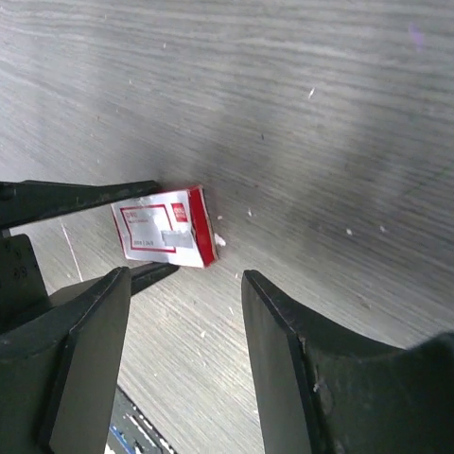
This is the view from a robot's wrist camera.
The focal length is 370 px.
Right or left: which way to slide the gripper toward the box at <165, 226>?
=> Left, no doubt.
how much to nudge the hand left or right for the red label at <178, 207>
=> Just about 0.4 centimetres left.
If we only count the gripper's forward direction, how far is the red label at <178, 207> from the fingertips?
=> Approximately 4.4 centimetres.
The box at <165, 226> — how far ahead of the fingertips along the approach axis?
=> Close to 4.5 centimetres.
